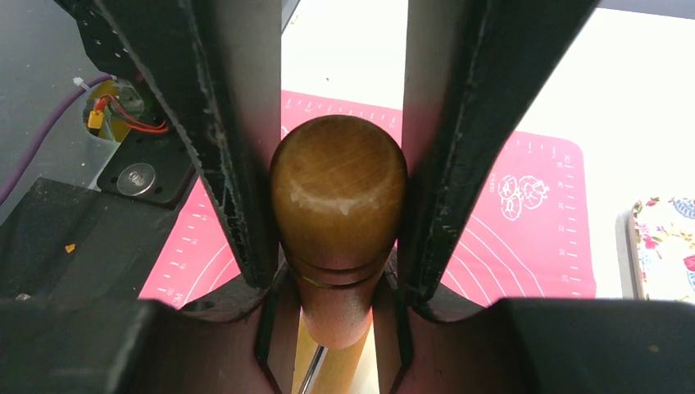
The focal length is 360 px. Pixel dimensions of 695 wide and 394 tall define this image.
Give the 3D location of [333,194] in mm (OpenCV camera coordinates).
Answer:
(-2, 0, 60)

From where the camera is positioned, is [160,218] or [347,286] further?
[160,218]

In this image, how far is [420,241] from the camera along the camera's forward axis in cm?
6.5

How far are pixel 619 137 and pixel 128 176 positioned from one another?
16.17 inches

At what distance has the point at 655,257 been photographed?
0.808 feet

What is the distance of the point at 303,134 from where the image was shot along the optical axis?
6.7cm

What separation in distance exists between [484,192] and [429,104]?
9.48 inches

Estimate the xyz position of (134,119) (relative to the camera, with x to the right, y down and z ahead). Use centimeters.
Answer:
(-17.9, -6.5, 30.0)

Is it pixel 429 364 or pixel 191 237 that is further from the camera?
pixel 191 237

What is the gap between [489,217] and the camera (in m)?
0.267

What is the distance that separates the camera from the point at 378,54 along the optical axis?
356mm

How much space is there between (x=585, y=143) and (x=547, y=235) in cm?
10.0

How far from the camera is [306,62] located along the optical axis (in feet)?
1.156

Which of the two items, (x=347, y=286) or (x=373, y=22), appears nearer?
(x=347, y=286)

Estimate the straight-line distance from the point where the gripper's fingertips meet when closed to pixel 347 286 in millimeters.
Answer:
68

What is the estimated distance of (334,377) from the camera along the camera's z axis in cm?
19.0

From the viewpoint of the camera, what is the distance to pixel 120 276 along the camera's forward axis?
252mm

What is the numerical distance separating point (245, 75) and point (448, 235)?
4.3cm

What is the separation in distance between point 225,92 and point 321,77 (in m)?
0.310

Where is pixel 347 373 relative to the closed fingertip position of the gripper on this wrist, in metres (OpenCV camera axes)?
(0.004, 0.080, 0.046)

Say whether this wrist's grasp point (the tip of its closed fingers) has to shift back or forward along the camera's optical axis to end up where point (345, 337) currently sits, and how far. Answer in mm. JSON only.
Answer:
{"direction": "back", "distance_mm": 28}

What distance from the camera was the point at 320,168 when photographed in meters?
0.063

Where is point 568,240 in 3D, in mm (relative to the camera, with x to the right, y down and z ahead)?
(163, 32, 257)

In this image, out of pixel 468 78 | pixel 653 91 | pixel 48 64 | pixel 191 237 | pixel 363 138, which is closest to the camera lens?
pixel 468 78

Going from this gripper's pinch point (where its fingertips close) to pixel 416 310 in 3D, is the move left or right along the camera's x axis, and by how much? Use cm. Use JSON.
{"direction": "right", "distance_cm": 1.7}

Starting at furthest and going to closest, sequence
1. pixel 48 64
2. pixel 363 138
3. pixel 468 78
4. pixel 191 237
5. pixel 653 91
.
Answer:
1. pixel 48 64
2. pixel 653 91
3. pixel 191 237
4. pixel 363 138
5. pixel 468 78
